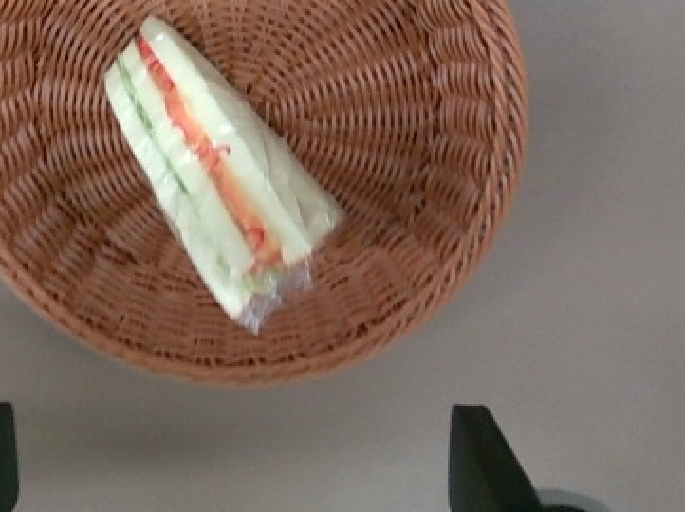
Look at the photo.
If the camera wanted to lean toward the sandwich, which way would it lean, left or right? Left
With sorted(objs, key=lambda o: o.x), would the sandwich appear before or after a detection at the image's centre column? Before
